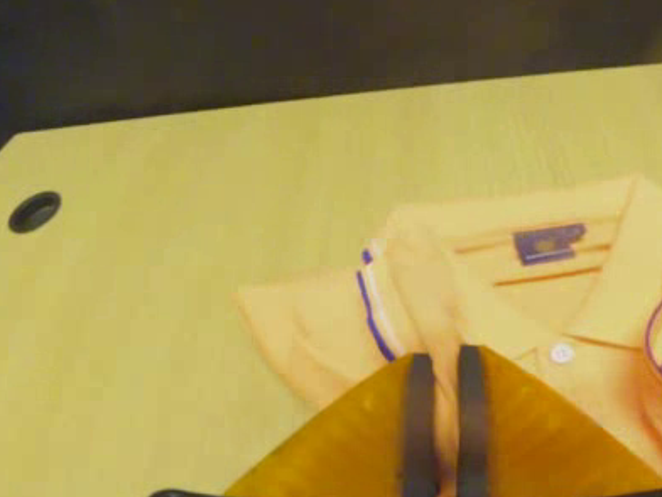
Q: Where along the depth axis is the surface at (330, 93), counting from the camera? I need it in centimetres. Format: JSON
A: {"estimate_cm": 47.4}
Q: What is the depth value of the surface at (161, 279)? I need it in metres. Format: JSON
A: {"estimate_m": 0.342}
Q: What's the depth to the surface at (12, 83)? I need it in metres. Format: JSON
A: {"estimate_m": 0.536}
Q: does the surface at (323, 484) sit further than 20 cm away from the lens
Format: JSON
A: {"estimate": false}
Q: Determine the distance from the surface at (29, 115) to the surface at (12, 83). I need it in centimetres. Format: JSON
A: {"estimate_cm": 4.9}
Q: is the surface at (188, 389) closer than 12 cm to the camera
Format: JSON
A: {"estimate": false}
